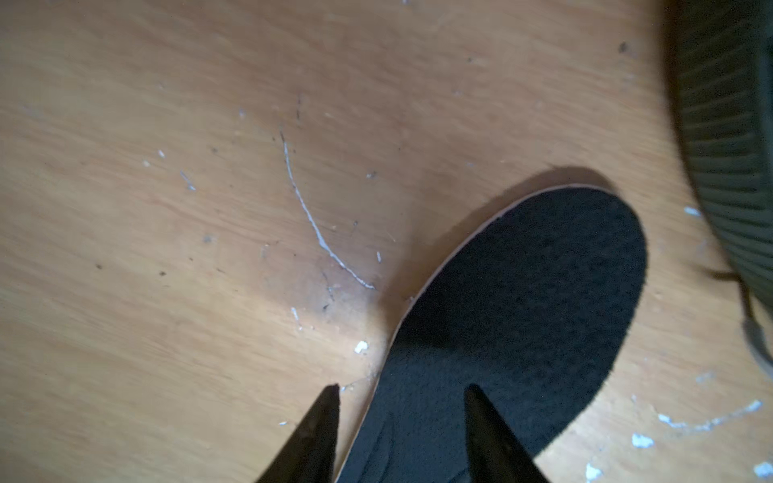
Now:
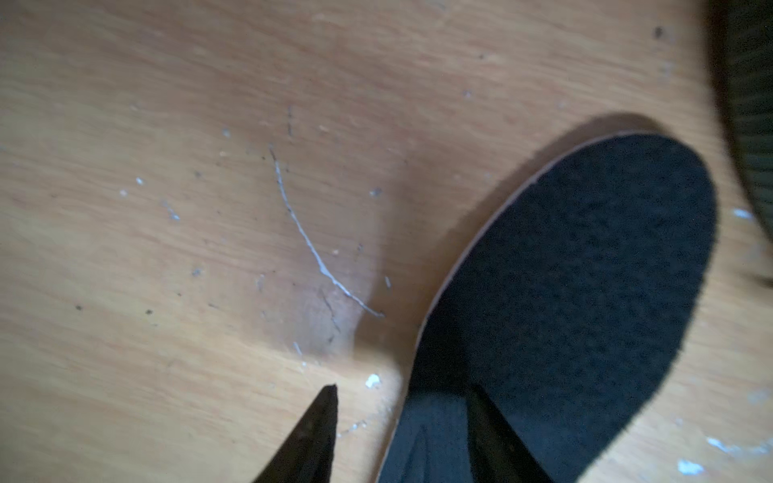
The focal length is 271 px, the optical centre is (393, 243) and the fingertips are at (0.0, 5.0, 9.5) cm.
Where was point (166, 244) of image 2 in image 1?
[182, 212]
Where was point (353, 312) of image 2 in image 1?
[347, 283]
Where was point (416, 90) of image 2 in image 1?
[411, 86]
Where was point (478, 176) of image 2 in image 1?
[463, 165]
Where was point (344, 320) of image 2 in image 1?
[338, 290]
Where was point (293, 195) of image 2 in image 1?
[298, 174]
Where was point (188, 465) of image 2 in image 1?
[189, 418]
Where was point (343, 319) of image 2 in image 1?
[337, 289]
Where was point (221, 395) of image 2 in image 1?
[223, 354]
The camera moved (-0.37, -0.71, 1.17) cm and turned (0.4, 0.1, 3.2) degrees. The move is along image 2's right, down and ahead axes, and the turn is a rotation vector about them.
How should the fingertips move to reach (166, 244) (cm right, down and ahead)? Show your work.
Same point in image 1: (182, 212)
Lens distortion: small, but non-square pixels can throw off triangulation
Depth by eye ≈ 10.5 cm
Right of the camera = (x − centre x) × depth ÷ focal length = (166 − 393) × 10.5 ÷ 271 = -8.8 cm
Down from the camera = (y − centre y) × depth ÷ focal length = (244 − 243) × 10.5 ÷ 271 = 0.0 cm
From the fingertips = (right, down, depth) − fingertips = (-8.8, 0.0, 10.5) − (0.0, 5.0, 9.5) = (-8.8, -5.0, 1.0) cm
Is that point where the fingertips would close? no
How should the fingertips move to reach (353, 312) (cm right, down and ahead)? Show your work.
Same point in image 1: (347, 283)
Lens distortion: small
Corrected for the turn = (347, 283) rotated by (-0.4, -0.1, -3.2) degrees = (349, 287)
Disparity in y = 287 − 312 = -25 px
Pixels from centre = 287 − 243 = 44 px
Depth = (focal length × move down − pixels from centre × move ahead) ÷ disparity = (271 × (-0.71) − 44 × 1.17) ÷ (-25) = (-192.41 − 51.48) ÷ (-25) = -243.89 ÷ (-25) = 9.8 cm
Right of the camera = (x − centre x) × depth ÷ focal length = (353 − 393) × 9.8 ÷ 271 = -1.4 cm
Down from the camera = (y − centre y) × depth ÷ focal length = (312 − 243) × 9.8 ÷ 271 = 2.5 cm
From the fingertips = (right, down, depth) − fingertips = (-1.4, 2.5, 9.8) − (0.0, 5.0, 9.5) = (-1.4, -2.5, 0.3) cm
Is that point where the fingertips would close? no
